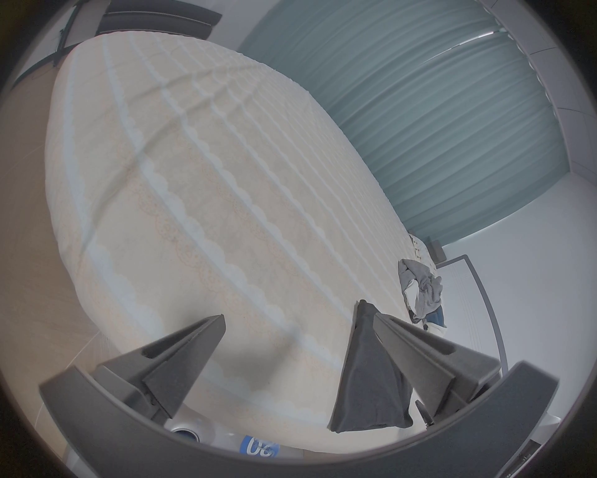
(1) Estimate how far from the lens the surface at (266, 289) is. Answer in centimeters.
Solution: 16.0cm
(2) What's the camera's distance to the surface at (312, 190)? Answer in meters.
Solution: 0.311m
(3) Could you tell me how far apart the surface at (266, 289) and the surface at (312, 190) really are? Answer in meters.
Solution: 0.221m
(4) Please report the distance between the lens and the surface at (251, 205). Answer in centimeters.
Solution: 19.0cm
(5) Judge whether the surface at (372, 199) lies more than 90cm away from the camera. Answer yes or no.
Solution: no
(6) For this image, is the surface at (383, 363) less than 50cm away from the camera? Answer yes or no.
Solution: yes
